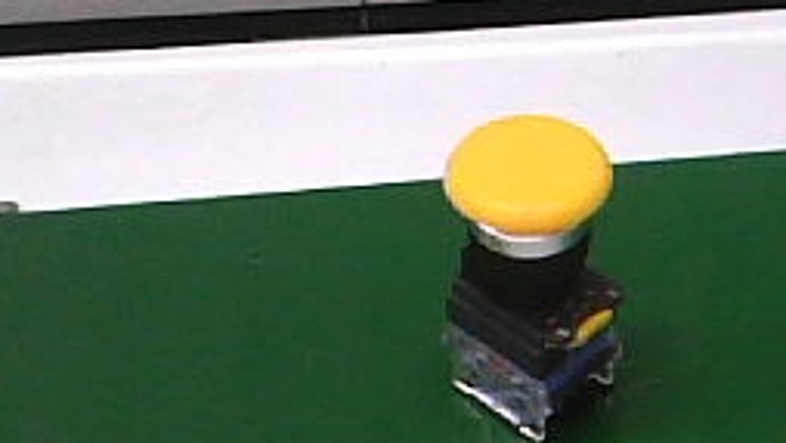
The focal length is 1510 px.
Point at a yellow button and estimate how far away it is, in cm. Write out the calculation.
Location: (530, 175)
Endpoints: (447, 176), (611, 176)
Apparent size = 611 − 447 = 164 px
Physical size ≈ 3.6 cm
Distance = focal length × physical size ÷ apparent size = 1510 × 3.6 ÷ 164 = 33.1 cm
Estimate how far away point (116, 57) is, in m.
0.61
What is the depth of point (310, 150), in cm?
57.0
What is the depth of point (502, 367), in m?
0.37
